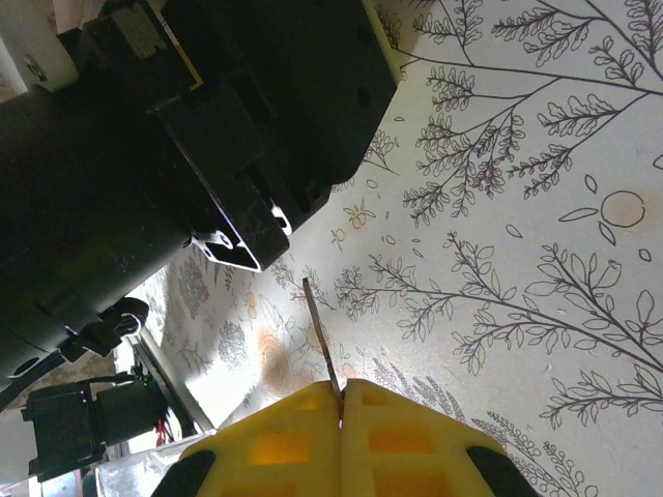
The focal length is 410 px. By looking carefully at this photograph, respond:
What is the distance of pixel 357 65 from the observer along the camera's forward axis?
0.115 metres

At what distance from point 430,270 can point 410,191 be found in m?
0.030

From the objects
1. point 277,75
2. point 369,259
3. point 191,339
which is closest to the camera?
point 277,75

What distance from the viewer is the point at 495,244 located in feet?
0.404

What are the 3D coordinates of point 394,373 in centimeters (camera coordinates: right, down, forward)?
(2.4, 5.1, 16.5)

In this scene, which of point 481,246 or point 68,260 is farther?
point 481,246

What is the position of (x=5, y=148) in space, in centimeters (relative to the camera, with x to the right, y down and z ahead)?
(-6.8, -2.0, 8.2)

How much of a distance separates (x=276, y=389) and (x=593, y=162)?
21.2cm

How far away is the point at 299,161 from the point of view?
0.112 m

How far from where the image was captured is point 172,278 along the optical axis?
0.397 metres

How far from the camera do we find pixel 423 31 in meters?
0.134

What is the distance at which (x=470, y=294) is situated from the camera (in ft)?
0.434

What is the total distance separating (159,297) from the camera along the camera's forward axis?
44.6cm

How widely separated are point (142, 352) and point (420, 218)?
50.7 centimetres

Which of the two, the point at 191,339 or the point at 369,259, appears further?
the point at 191,339

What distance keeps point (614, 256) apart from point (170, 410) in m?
0.449

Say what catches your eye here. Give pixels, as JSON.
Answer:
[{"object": "key", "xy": [319, 333]}]

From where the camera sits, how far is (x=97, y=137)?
8.9 cm
